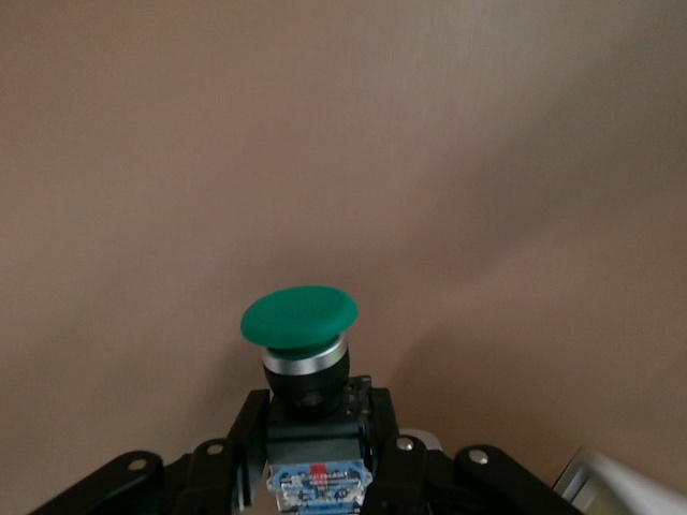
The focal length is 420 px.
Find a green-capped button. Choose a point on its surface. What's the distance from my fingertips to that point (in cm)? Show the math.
Where the fingertips would meet: pixel (318, 410), depth ≈ 16.4 cm
Green-capped button: pixel (298, 317), depth ≈ 13.8 cm
Ahead = object depth − fingertip depth = 13.8 − 16.4 = -2.6 cm
Right of the fingertips ≈ -0.5 cm
Down from the fingertips ≈ -4.1 cm
Straight-line distance = √(ahead² + right² + down²) = √((-2.6)² + (-0.5)² + (-4.1)²) = 4.9 cm
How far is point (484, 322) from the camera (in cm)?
29.5
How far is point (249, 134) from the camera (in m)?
0.28
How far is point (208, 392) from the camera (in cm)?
31.6
